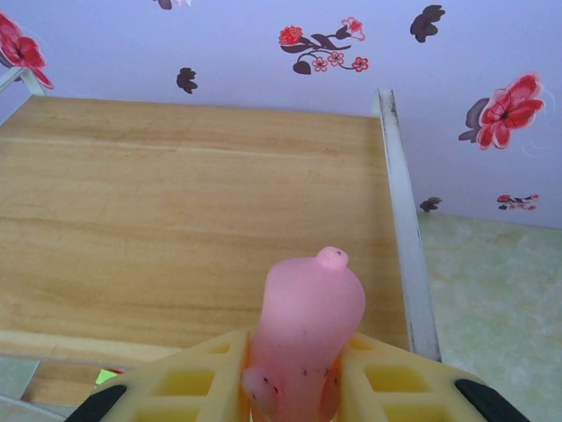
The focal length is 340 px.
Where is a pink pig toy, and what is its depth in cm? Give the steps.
Position in the image: (313, 309)
Edge pixels: (258, 325), (342, 346)
Span in the image = sqrt((342 - 258)^2 + (346 - 325)^2) = 87 px
Real span ≈ 1.9 cm
Depth = focal length * real span / span in the image = 340 * 1.9 / 87 = 7.4 cm
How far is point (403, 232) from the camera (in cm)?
17.0
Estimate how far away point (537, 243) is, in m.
0.597
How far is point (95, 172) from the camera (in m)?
0.229
